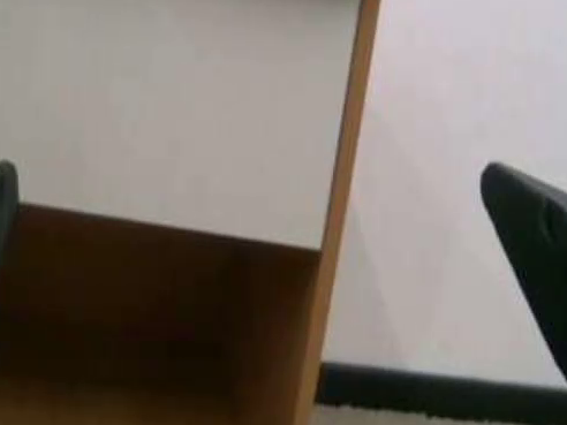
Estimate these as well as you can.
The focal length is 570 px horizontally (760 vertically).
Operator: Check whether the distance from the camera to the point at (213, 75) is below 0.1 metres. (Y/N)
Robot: N
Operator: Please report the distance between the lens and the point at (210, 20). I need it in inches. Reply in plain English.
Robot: The z-distance from the camera to the point at (210, 20) is 13.5 inches.
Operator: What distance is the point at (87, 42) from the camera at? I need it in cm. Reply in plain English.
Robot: In this image, the depth of the point at (87, 42) is roughly 32.7 centimetres.
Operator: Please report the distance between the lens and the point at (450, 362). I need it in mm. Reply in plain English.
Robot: From the viewpoint of this photo, the point at (450, 362) is 858 millimetres away.
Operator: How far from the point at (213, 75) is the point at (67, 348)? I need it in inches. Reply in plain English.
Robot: The distance from the point at (67, 348) to the point at (213, 75) is 15.3 inches.
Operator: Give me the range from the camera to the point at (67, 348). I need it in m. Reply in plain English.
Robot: The point at (67, 348) has a depth from the camera of 0.627 metres.
